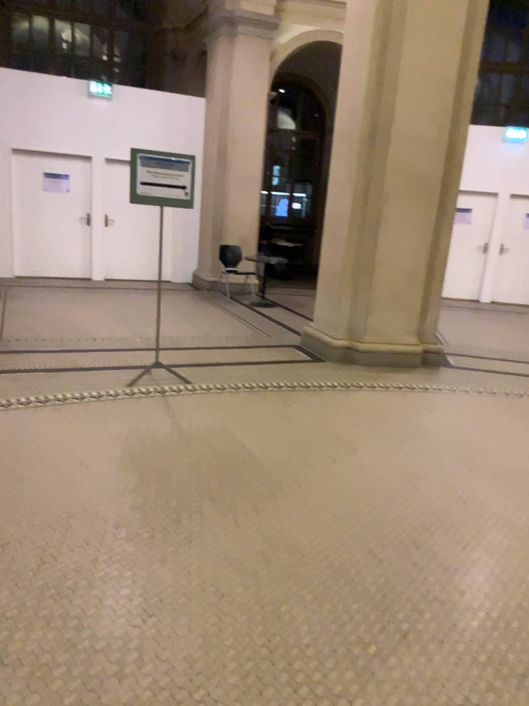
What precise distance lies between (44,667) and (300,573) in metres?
1.04

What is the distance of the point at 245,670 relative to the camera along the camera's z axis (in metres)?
1.94

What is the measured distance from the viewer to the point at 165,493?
303 centimetres

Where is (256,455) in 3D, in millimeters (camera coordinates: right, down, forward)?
(-44, 673, 3568)

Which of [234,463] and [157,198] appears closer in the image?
[234,463]

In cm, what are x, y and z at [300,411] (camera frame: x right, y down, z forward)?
(28, 50, 444)

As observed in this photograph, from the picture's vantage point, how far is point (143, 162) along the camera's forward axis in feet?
14.5

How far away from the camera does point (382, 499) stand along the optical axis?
124 inches

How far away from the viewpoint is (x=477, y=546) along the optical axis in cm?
278

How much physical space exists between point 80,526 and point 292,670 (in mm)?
1223

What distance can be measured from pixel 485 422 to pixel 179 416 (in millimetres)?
2345

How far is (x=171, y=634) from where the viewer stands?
6.76 ft

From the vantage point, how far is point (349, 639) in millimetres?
2104

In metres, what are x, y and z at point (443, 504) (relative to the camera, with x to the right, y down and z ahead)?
(0.97, 0.86, 3.14)

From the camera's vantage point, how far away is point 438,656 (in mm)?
2057

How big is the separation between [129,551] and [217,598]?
0.49 meters

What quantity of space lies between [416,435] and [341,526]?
1.46 meters

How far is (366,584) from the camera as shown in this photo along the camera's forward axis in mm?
2418

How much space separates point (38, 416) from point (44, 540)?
1.53 meters
